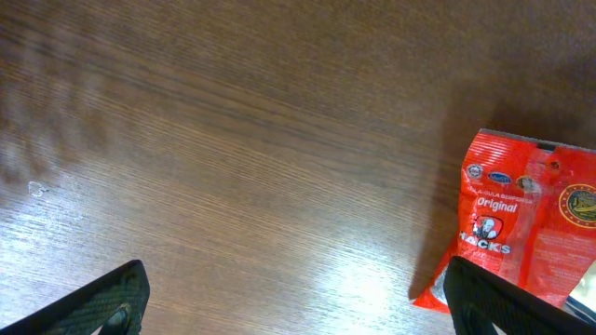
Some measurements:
Operator: Straight-line distance, gripper fingertips to the red crinkly plastic snack packet @ 526,210?
Robot: ~17.9 cm
